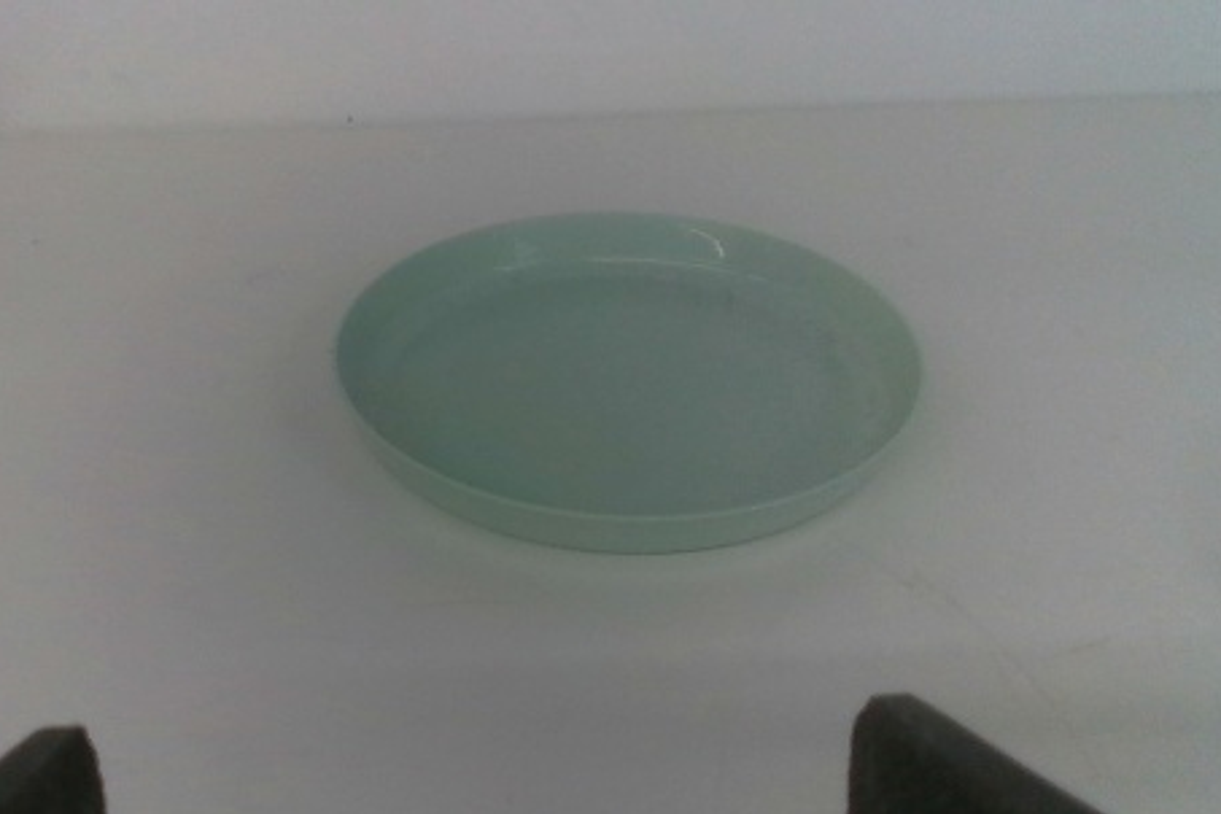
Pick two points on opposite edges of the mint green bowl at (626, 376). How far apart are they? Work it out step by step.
True span ≈ 18.4 cm
Edges: (343, 382), (917, 382)
Span in pixels = 917 − 343 = 574 px
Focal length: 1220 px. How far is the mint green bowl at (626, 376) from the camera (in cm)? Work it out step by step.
Depth = focal length × true span ÷ span in pixels = 1220 × 18.4 ÷ 574 = 39.1 cm
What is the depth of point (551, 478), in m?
0.370
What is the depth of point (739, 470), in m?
0.371
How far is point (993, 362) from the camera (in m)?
0.421
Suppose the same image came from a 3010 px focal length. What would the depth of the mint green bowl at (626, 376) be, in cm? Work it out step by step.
Depth = focal length × true span ÷ span in pixels = 3010 × 18.4 ÷ 574 = 96.5 cm
